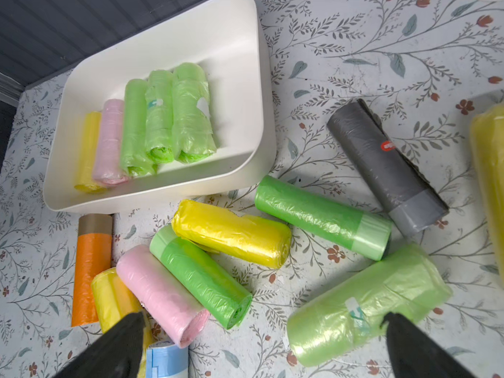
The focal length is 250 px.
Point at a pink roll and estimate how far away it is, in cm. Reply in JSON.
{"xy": [172, 305], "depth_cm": 28.3}
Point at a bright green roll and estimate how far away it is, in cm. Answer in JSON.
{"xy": [400, 285], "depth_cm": 21.3}
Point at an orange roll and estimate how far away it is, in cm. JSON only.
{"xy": [93, 250], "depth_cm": 36.6}
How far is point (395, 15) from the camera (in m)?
0.334
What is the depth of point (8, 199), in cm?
53.5
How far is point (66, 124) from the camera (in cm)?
41.3
